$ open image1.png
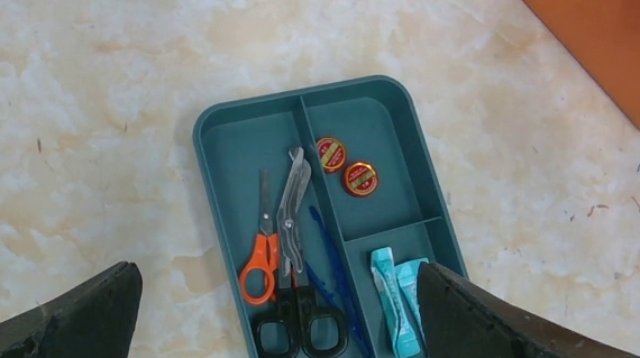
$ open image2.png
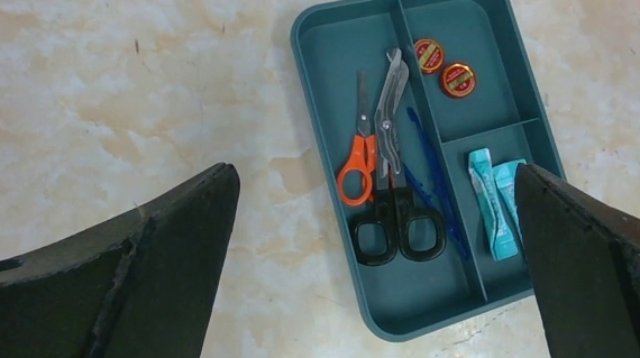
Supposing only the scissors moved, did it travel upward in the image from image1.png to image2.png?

yes

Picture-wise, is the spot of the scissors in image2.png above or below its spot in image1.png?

above

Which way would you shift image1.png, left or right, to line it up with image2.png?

right

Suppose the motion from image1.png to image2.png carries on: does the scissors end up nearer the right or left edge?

right

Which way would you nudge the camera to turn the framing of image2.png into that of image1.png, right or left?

right

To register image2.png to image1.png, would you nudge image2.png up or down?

down

